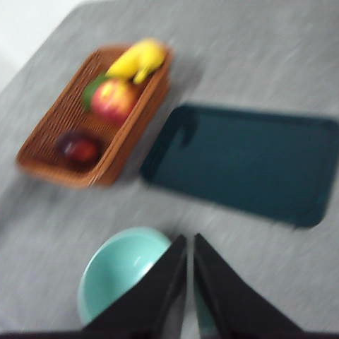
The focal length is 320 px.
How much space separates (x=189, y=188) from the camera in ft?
1.451

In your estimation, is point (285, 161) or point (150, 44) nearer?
point (285, 161)

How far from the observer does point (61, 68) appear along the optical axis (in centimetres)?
77.1

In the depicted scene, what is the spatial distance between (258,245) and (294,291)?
61 millimetres

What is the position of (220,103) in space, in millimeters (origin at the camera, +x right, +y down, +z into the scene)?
(82, -105, 505)

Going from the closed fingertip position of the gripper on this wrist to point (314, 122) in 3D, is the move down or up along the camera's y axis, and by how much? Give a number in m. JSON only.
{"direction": "up", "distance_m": 0.092}

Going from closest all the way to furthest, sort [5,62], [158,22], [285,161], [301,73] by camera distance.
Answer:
[285,161], [301,73], [158,22], [5,62]

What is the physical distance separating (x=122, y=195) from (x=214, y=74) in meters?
0.258

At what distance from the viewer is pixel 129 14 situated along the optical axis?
785mm

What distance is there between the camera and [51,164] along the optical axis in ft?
1.853

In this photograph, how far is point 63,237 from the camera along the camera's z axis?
0.493 meters

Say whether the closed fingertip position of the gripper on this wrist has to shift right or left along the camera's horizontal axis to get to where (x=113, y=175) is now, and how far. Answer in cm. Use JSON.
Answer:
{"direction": "left", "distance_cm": 9.4}

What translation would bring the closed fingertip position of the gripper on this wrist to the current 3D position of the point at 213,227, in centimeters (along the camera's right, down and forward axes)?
(4.8, 4.5, 27.9)

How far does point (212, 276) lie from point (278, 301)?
28.3 cm

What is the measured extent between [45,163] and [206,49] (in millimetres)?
352

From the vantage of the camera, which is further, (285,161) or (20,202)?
(20,202)

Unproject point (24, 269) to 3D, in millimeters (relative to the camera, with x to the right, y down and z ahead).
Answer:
(-216, 149, 492)

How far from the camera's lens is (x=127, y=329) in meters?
0.068

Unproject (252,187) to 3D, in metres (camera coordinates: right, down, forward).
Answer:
(0.107, 0.022, 0.404)

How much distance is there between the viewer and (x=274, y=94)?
0.473 metres

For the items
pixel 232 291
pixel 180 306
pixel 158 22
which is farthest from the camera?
pixel 158 22

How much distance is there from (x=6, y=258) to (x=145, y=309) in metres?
0.518

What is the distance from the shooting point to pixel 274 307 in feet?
0.236

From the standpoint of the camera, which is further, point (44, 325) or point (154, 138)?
point (154, 138)

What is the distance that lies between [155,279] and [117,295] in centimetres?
33.4

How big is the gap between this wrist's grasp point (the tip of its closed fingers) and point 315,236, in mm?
275

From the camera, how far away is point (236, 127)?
464mm
